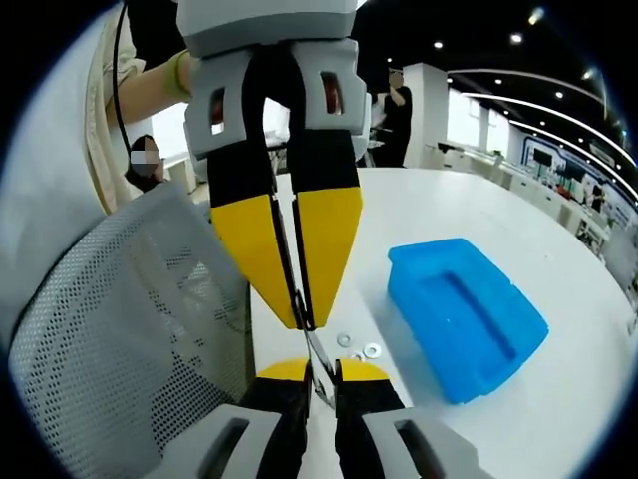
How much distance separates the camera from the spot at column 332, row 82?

about 0.06 metres

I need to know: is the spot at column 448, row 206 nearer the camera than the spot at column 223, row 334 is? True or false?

false

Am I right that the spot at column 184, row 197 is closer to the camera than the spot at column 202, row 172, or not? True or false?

false

